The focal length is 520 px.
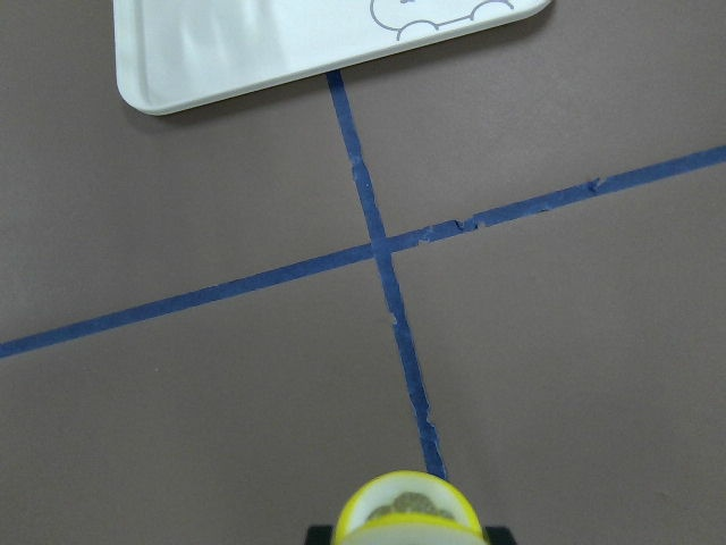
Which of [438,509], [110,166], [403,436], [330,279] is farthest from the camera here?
[110,166]

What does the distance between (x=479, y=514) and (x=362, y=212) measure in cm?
18.1

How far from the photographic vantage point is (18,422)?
32.6 cm

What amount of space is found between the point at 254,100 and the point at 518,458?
279 mm

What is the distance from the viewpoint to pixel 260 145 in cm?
34.9

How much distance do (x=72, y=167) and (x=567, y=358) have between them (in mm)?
349

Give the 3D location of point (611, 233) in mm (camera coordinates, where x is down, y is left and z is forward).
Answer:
(-21, -141, 298)

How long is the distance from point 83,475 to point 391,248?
0.228 metres

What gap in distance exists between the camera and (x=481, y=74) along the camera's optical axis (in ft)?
1.108

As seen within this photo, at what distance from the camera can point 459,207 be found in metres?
0.316

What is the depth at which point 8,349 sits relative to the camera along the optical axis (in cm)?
34.0

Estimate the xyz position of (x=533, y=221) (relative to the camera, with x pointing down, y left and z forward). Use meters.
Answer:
(-0.029, -0.099, 0.307)

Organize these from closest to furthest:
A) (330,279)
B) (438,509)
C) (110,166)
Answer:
1. (438,509)
2. (330,279)
3. (110,166)

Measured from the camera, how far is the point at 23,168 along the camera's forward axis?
0.377 metres

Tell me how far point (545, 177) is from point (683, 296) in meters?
0.100

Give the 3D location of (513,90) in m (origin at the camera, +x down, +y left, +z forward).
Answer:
(-0.114, -0.094, 0.331)

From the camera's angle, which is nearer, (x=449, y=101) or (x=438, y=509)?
(x=438, y=509)

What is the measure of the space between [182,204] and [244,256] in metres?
0.059

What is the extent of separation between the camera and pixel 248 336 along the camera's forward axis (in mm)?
316

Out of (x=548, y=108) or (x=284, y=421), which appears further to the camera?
(x=548, y=108)

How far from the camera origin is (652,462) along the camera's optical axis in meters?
0.265

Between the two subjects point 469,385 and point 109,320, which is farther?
point 109,320

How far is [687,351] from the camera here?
27.6cm
